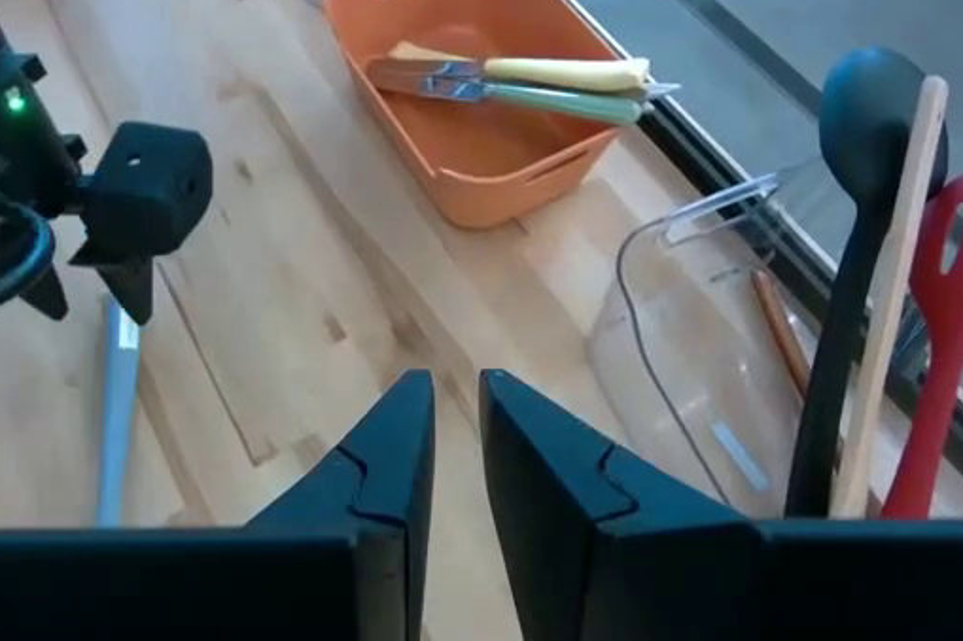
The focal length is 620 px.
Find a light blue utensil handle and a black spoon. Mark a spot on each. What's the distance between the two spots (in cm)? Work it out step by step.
Light blue utensil handle: at (604, 108), depth ≈ 37.4 cm
Black spoon: at (873, 84), depth ≈ 33.5 cm
Difference across the image ≈ 13.6 cm
Depth difference = 37.4 - 33.5 = 3.9 cm
Total distance = √(difference across the image² + depth difference²) = √(13.6² + 3.9²) = 14.1 cm
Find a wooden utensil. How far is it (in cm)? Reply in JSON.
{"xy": [890, 284], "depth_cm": 30.5}
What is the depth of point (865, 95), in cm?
33.2
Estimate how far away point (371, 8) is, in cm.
45.6
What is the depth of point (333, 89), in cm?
48.7
